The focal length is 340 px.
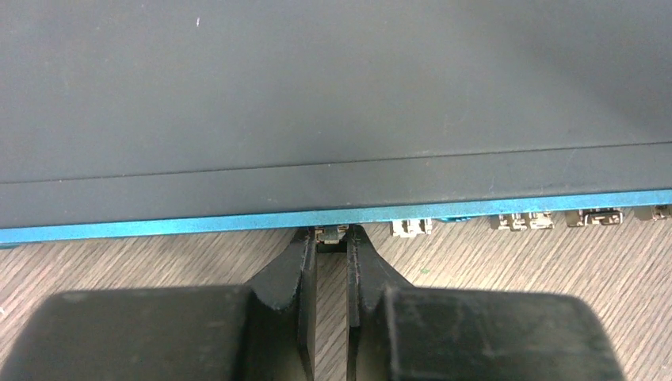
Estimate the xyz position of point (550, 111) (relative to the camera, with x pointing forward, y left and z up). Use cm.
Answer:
(11.7, -7.4, 2.8)

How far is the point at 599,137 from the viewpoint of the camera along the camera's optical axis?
115 millimetres

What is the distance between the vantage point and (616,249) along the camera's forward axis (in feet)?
0.495

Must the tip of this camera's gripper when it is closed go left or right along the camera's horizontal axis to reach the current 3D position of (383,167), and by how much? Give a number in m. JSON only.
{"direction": "right", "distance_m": 0.019}

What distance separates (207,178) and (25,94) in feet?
0.241

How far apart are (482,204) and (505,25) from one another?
2.55 inches

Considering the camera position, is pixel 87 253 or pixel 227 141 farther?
pixel 87 253

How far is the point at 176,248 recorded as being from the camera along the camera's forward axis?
154 millimetres

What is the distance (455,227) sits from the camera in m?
0.153

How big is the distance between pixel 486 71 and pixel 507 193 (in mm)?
43

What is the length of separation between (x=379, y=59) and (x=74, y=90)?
10.8cm

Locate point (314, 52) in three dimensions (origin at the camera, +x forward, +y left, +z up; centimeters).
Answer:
(12.0, 0.8, 4.9)

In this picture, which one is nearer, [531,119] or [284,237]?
[531,119]

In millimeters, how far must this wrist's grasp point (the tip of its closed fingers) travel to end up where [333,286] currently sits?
23

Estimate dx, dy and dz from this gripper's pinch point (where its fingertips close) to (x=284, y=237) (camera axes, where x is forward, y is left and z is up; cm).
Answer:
(0.5, 2.1, -0.2)

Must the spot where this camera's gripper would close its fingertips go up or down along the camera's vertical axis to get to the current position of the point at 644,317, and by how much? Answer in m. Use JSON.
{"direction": "down", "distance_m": 0.036}

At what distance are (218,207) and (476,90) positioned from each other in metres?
0.096

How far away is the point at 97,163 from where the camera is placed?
0.382 feet

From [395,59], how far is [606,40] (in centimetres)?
7.5

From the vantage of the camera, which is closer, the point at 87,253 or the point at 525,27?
the point at 525,27

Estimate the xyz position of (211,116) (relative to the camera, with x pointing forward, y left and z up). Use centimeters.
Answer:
(11.8, 4.3, 2.6)

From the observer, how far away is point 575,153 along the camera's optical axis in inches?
4.50

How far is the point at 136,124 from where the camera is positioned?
118 mm

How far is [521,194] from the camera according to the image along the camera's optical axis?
4.42 inches

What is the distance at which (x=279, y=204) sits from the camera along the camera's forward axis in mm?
113
